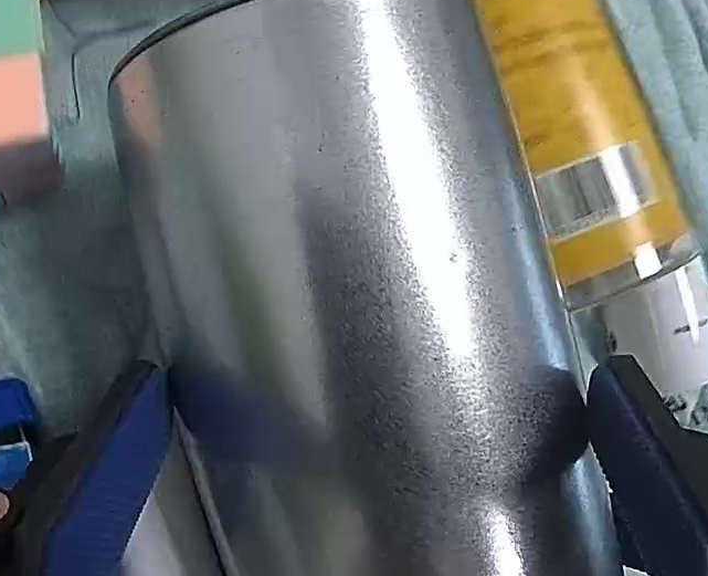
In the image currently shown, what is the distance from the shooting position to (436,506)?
10.7cm

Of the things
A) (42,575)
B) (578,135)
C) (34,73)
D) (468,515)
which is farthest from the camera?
(578,135)

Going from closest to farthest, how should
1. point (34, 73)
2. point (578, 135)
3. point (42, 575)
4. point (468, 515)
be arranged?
point (42, 575)
point (468, 515)
point (34, 73)
point (578, 135)

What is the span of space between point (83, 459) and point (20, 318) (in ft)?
0.29

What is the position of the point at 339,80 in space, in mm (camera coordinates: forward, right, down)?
(112, -3, -35)

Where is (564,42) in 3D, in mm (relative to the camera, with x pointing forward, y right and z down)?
(174, 59, -67)

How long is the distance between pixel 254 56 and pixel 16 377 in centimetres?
11.5

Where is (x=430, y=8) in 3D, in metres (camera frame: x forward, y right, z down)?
(0.117, 0.014, -0.051)

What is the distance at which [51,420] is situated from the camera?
171mm

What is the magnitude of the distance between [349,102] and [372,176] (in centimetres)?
1.3

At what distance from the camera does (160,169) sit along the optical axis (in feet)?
0.40

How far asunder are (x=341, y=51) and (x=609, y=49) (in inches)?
4.21

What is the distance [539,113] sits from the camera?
0.572ft

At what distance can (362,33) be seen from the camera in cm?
11.2

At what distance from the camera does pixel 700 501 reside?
82 mm

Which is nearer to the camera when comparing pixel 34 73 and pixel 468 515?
pixel 468 515

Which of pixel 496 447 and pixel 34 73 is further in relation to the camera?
pixel 34 73

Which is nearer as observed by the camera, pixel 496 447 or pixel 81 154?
pixel 496 447

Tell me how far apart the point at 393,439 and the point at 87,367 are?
0.353ft

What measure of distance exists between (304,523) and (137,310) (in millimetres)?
101

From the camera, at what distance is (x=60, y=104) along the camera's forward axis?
18.7 cm

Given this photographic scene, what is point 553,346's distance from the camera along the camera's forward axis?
0.392 feet

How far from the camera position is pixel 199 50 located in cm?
11.4
